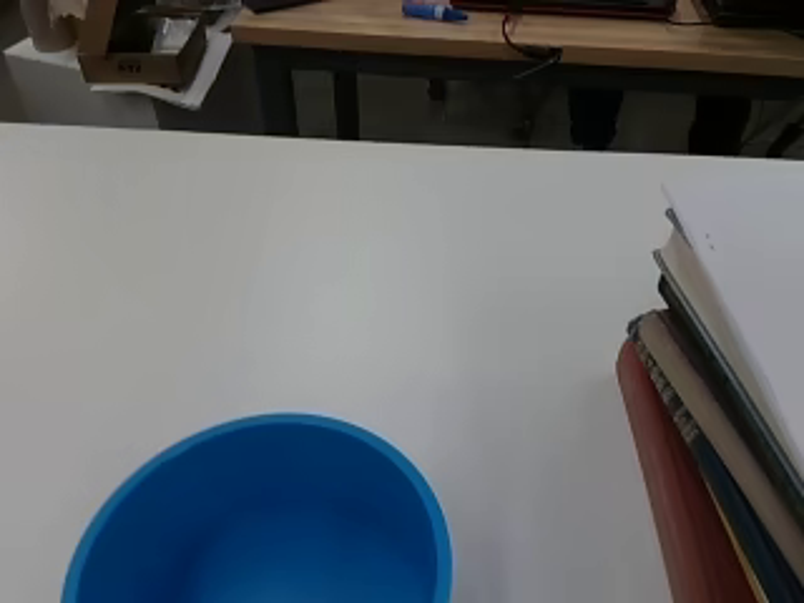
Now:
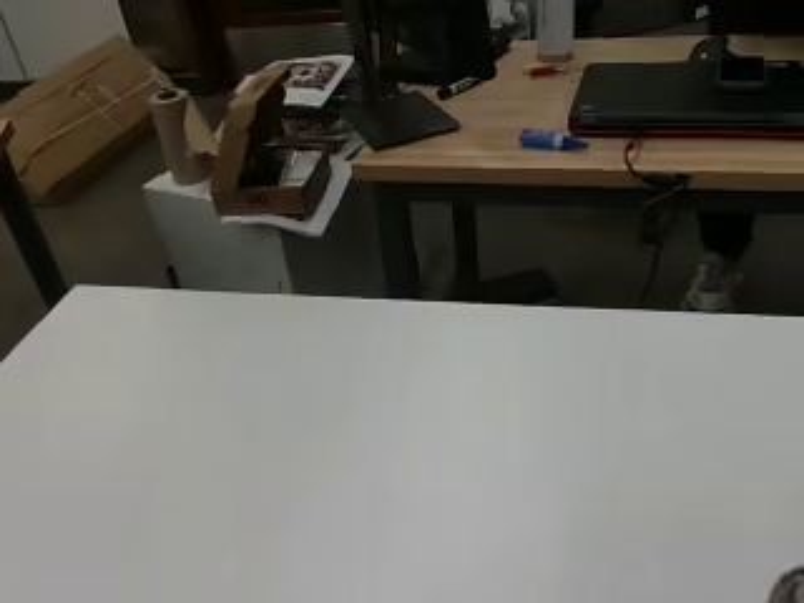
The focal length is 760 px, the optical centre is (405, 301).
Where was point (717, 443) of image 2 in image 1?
[573, 253]
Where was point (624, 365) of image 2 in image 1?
[496, 194]
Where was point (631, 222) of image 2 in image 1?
[506, 118]
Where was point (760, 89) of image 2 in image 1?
out of view
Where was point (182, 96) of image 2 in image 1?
out of view
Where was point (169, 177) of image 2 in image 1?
[32, 44]
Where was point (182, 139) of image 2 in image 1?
[44, 4]
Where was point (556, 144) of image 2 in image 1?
[438, 15]
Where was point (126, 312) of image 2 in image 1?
[0, 146]
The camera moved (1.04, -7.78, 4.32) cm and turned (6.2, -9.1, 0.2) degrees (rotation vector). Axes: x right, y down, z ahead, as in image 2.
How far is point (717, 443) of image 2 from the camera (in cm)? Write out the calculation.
Match in image 1: (573, 253)
Lens distortion: small
With the camera's turn undone = (573, 253) rotated by (-6.2, 9.1, -0.2) degrees = (705, 334)
Parallax in y = 334 − 443 = -109 px
Pixels from centre = 334 − 301 = 33 px
Depth = (focal length × move down − pixels from centre × move ahead) ÷ parallax = (760 × (-7.78) − 33 × 4.32) ÷ (-109) = (-5912.8 − 142.56) ÷ (-109) = -6055.36 ÷ (-109) = 55.6 cm
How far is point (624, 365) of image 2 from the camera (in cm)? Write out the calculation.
Match in image 1: (496, 194)
Lens distortion: small
With the camera's turn undone = (496, 194) rotated by (-6.2, 9.1, -0.2) degrees = (620, 274)
Parallax in y = 274 − 365 = -91 px
Pixels from centre = 274 − 301 = -27 px
Depth = (focal length × move down − pixels from centre × move ahead) ÷ parallax = (760 × (-7.78) − (-27) × 4.32) ÷ (-91) = (-5912.8 − (-116.64)) ÷ (-91) = -5796.16 ÷ (-91) = 63.7 cm
